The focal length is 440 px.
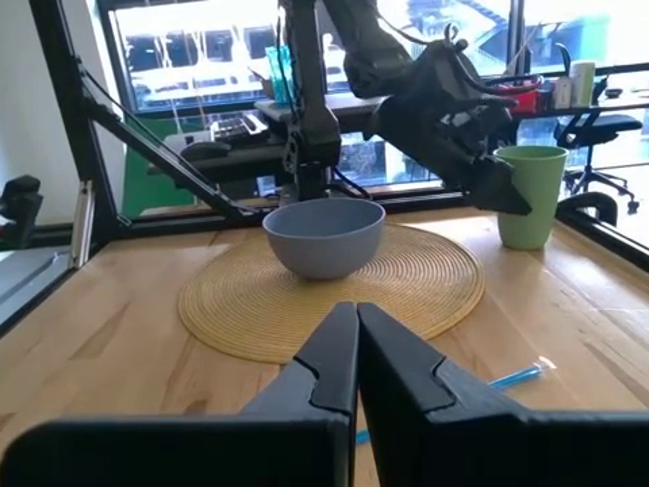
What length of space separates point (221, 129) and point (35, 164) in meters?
2.38

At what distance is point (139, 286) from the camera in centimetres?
56.2

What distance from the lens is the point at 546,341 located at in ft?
1.28

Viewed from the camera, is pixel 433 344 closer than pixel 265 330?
Yes

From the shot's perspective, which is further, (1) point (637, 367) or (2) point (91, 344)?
(2) point (91, 344)

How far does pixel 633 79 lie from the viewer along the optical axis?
336.1cm

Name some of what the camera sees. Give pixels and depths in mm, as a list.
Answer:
- utensil (514, 379): 342 mm

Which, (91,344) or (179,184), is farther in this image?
(179,184)

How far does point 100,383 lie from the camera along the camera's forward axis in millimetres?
382

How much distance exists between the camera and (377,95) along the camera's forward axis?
50.8 cm

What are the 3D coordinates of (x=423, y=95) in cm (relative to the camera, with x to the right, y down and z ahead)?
(10.5, -15.8, 46.9)

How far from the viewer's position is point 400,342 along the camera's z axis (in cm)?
8.2

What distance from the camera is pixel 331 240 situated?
460 millimetres

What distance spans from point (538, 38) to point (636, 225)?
1.57 metres

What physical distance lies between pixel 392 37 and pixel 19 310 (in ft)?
1.81

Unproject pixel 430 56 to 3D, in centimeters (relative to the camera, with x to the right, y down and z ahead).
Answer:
(10.8, -19.1, 44.8)

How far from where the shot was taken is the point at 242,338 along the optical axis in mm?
426

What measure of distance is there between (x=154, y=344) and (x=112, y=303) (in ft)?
0.42
